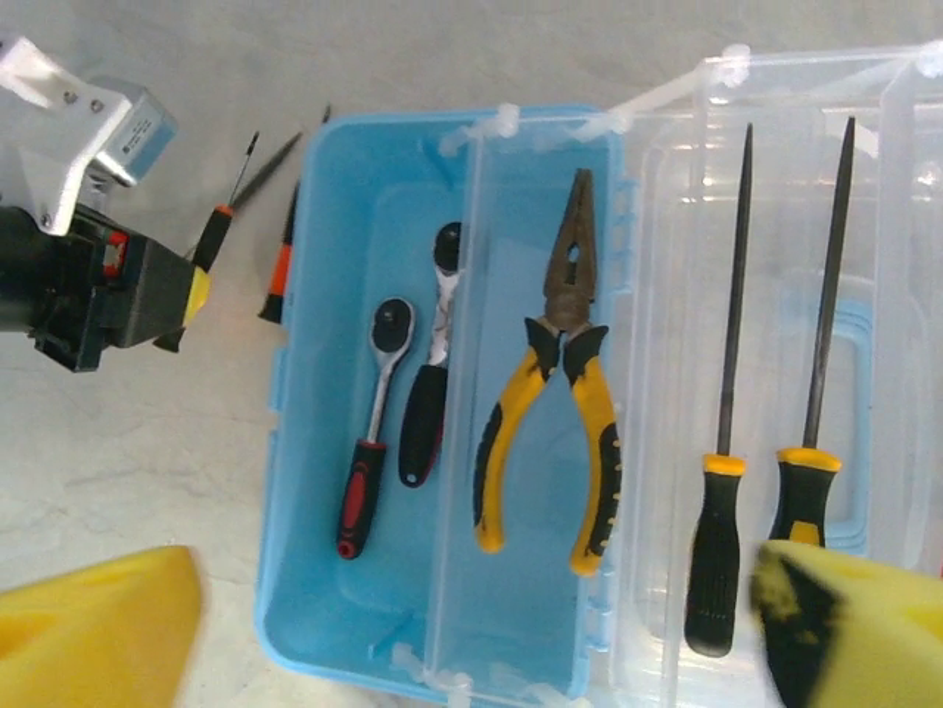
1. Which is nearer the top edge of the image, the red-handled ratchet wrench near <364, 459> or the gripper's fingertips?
The red-handled ratchet wrench near <364, 459> is nearer the top of the image than the gripper's fingertips.
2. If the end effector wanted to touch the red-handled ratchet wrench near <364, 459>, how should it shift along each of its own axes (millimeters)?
It's 58 mm to the left, 122 mm down and 196 mm forward in the gripper's frame.
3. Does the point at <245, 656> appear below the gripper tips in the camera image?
Yep.
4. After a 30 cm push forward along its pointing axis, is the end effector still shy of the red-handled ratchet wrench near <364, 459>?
Nope.
